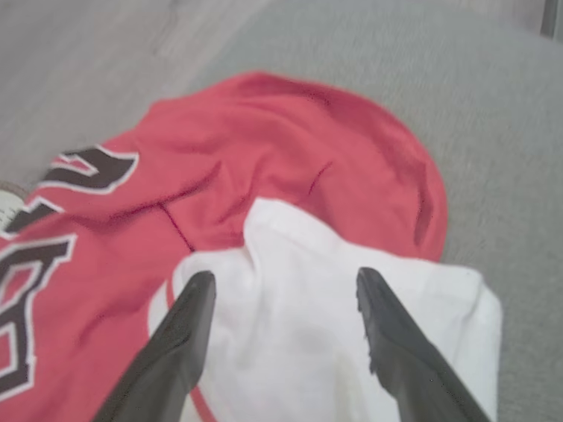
Input: How far is pixel x=268, y=283 from where the picture was taken? Answer in a sentence.
Output: It's about 0.135 meters away.
Input: How far off is the shirt at x=285, y=144 from whoever took this picture? Tell me briefly.
Output: Estimated at 0.197 meters.
Input: Give me the direct distance from the shirt at x=285, y=144 to pixel x=298, y=276. Tell me briefly.
Output: Close to 0.084 meters.
Input: I'm trying to figure out if pixel x=383, y=144 or pixel x=384, y=63 is closer to the camera. Which? Tell me briefly.
Output: Should be pixel x=383, y=144.
Input: Estimate the distance between the camera and pixel x=356, y=247. Tell me briefly.
Output: 0.157 meters from the camera.
